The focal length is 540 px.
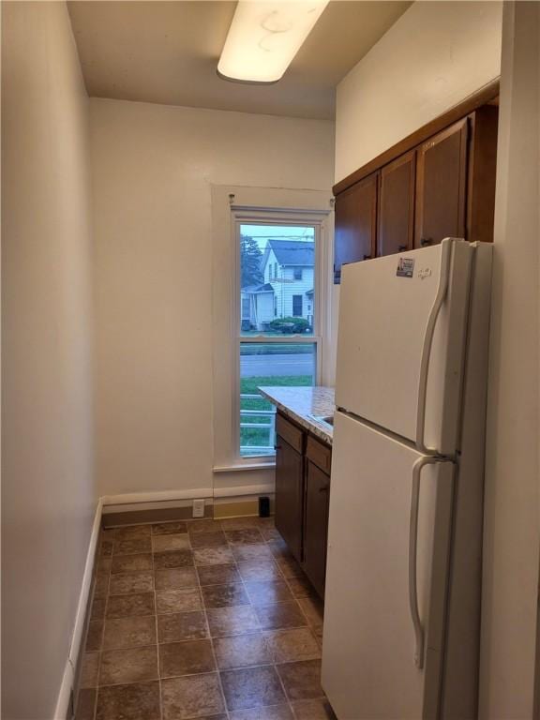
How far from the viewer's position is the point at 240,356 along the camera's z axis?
3879 millimetres

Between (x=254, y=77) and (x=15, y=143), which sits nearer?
(x=15, y=143)

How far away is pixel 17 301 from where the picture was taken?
1.19 m

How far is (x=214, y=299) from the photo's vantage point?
372 cm

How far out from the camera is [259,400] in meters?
3.97

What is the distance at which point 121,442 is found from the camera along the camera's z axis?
12.0 feet

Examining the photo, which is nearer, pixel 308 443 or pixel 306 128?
pixel 308 443

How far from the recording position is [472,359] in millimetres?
1360

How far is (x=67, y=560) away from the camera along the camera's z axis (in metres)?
1.93

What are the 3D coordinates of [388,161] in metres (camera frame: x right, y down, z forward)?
(0.53, -0.88, 2.41)

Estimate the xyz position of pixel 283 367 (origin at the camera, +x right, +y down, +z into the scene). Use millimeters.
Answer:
(100, 52, 3984)

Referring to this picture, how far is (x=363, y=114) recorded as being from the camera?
275cm

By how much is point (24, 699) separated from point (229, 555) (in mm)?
2156

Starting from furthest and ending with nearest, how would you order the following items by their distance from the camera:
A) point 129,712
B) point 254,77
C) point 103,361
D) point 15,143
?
point 103,361 > point 254,77 > point 129,712 > point 15,143

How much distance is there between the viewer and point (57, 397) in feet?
5.89

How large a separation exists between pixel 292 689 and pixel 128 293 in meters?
2.49

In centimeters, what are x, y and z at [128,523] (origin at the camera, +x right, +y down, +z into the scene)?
(-97, 112, 371)

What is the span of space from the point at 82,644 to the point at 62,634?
550 mm

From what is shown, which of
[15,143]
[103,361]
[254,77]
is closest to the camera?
[15,143]

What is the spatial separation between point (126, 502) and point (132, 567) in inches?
24.8

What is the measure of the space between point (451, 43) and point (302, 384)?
2.49 metres

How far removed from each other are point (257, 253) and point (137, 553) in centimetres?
213

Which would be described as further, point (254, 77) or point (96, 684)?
point (254, 77)
